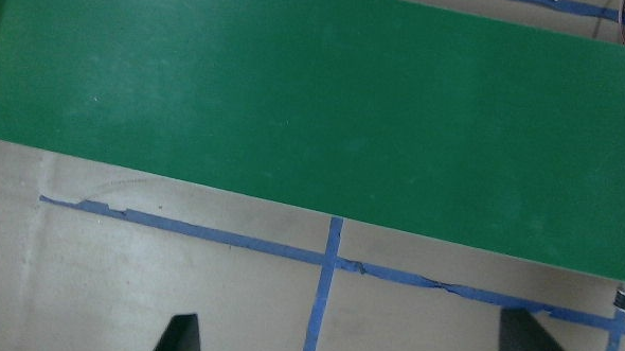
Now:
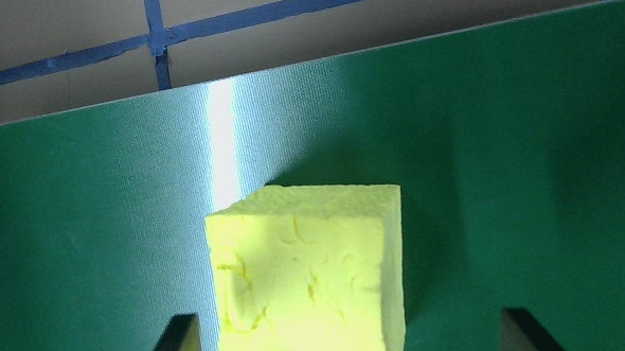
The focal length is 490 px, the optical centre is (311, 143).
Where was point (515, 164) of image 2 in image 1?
[278, 60]
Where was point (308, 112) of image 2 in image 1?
out of view
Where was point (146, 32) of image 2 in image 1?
out of view
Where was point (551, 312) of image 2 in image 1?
[266, 146]
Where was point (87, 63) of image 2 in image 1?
out of view
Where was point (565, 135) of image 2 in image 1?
[308, 53]
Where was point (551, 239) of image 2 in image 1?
[281, 107]
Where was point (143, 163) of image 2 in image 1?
out of view
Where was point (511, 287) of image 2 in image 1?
[250, 127]
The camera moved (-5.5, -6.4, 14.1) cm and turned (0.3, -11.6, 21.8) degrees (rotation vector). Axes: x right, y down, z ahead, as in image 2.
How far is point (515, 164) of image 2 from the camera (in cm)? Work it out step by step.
Match in image 1: (278, 60)
Lens distortion: small
Corrected for the turn = (278, 60) rotated by (-0.3, 11.6, -21.8) degrees = (347, 62)
Disparity in x = 347 - 515 = -168 px
Pixels from centre = 347 - 311 = 36 px
Depth = (focal length * move right - pixels from centre * move ahead) / disparity = (490 * (-5.5) - 36 * 14.1) / (-168) = (-2695 - 507.6) / (-168) = -3202.6 / (-168) = 19.1 cm
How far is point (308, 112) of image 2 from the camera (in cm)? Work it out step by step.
Match in image 1: out of view, so can't triangulate
Depth by eye ~ 21.0 cm
